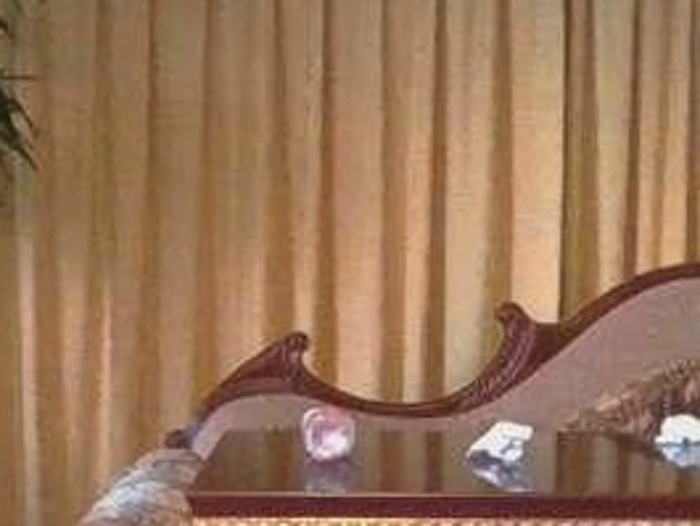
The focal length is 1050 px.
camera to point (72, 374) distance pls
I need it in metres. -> 3.24 meters
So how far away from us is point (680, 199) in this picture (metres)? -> 3.36 meters
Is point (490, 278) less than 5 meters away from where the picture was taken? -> yes
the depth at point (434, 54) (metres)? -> 3.31 meters
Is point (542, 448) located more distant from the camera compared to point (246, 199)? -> no
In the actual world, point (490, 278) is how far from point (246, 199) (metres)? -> 0.80 meters
